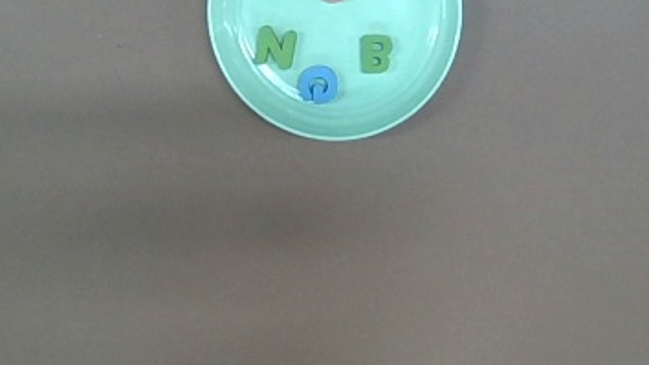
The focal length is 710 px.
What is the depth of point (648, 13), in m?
0.57
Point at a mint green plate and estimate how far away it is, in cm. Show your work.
Position in the image: (334, 11)
Edges: (208, 12), (461, 12)
Span in pixels = 461 - 208 = 253 px
Actual span ~ 19.8 cm
Distance from the camera = focal length * actual span / span in pixels = 710 * 19.8 / 253 = 55.6 cm
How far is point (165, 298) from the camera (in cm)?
62.7
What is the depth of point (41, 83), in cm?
59.3
